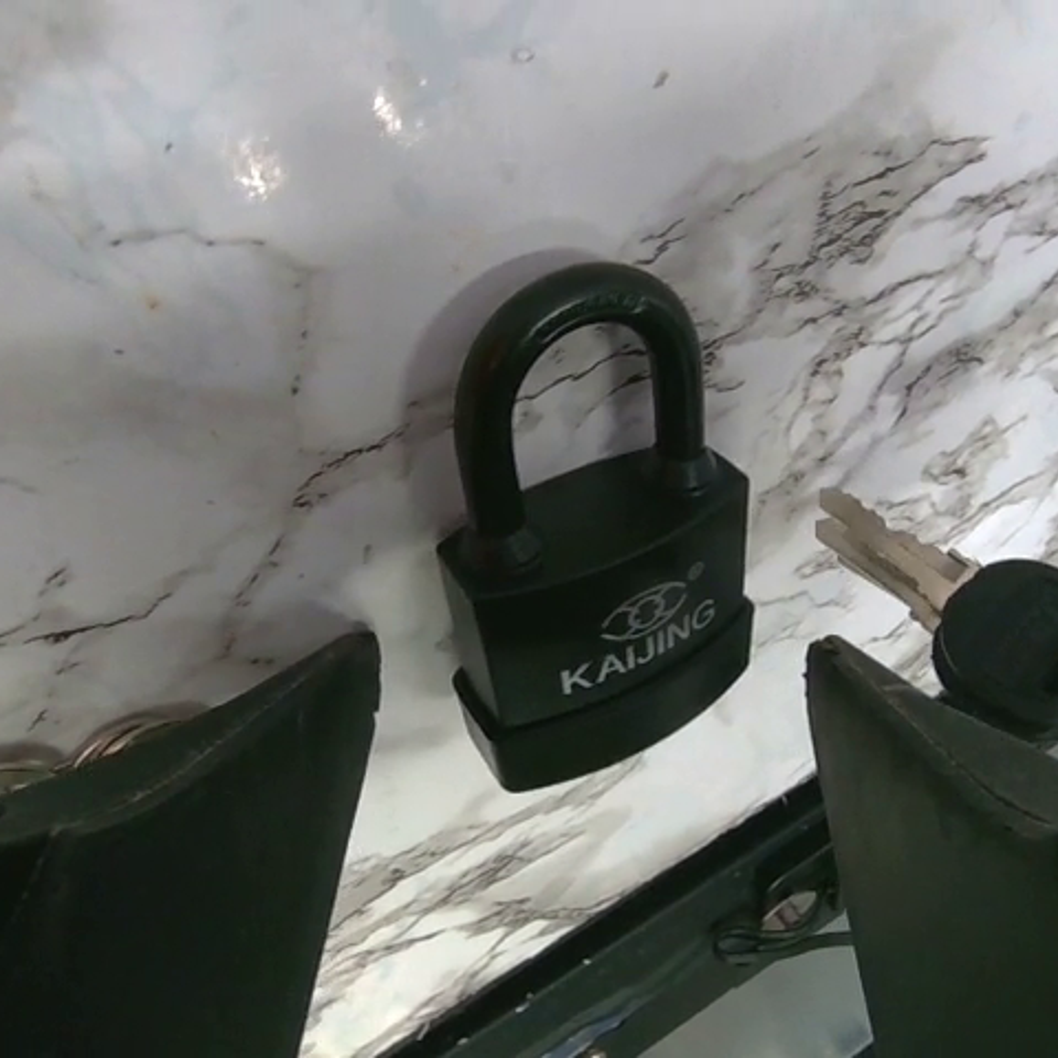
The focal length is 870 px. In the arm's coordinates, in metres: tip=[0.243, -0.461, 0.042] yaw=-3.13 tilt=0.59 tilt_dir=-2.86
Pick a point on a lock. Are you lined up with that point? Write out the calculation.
Lock: at (594, 578)
Where the gripper would land: (590, 648)
Gap right in the picture ≈ -0.001 m
Gap up in the picture ≈ 0.020 m
Picture right, in the arm's axes = (cos(yaw), sin(yaw)) = (cos(-3.13), sin(-3.13)) = (-1.000, -0.012)
Picture up, in the arm's axes = (-sin(yaw), cos(yaw)) = (0.012, -1.000)
Move = gap right × picture right + gap up × picture up = -0.001 × (-1.000, -0.012) + 0.020 × (0.012, -1.000) = (0.001, -0.020) m
New position = tip + move = (0.243, -0.461) + (0.001, -0.020) = (0.244, -0.481) m
Distance to move = √(0.001² + (-0.020)²) = 0.02002 m
Lined up (within 0.02 m)? 0.02002 ≥ 0.02, so no
